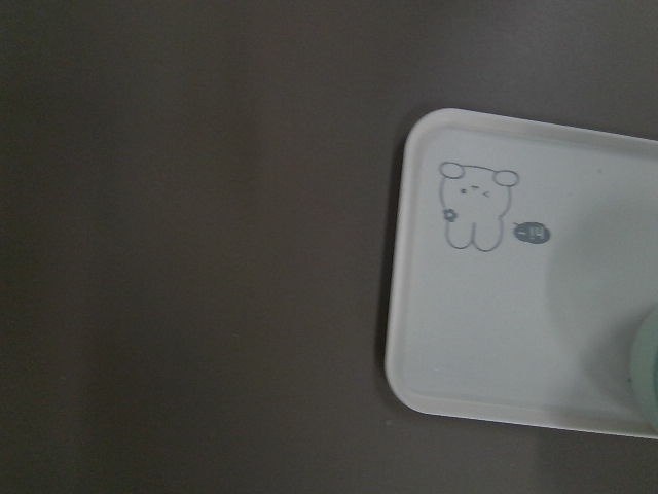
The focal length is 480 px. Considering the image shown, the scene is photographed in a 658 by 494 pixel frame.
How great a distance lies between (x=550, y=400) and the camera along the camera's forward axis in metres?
0.356

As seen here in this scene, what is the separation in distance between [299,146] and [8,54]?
21.2 cm

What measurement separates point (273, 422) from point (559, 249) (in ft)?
0.805

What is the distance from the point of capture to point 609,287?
35.8 centimetres

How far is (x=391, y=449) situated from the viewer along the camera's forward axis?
1.148ft

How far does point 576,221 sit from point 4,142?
41.5cm

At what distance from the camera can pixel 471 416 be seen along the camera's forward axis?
34.8 centimetres

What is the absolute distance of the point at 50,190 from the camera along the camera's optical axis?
0.335 meters

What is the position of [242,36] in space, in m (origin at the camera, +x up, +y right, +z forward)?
(0.152, -0.062, 0.342)

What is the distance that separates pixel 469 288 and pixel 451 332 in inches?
1.38

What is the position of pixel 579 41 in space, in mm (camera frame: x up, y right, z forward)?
(156, 187, 357)

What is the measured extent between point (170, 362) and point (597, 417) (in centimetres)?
31.8

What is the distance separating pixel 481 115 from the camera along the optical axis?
345mm

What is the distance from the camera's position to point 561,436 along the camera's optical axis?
14.05 inches

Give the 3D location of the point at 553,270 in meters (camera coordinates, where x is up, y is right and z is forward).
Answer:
(-0.015, 0.167, 0.355)

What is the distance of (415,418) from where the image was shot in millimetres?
351

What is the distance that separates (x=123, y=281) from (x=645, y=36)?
427 mm

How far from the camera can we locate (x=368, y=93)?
1.142 ft
